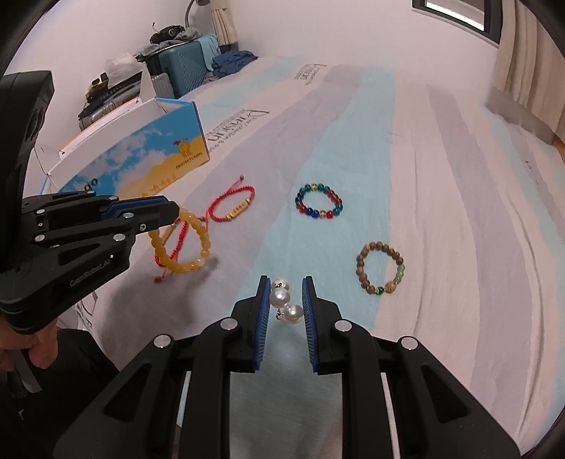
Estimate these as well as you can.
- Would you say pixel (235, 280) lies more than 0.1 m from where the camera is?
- yes
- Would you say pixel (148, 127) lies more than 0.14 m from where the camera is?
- yes
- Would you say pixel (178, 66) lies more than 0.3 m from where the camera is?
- yes
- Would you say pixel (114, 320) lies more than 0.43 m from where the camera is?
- no
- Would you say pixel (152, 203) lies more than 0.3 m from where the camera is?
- no
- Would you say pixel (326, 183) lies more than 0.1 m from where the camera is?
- yes
